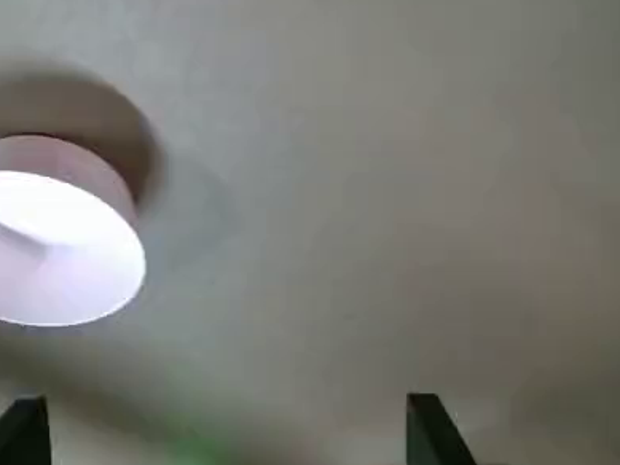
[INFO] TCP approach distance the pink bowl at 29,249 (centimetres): 21.1
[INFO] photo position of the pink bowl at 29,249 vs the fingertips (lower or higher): higher
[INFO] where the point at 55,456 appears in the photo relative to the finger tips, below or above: below
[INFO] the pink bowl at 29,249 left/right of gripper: left
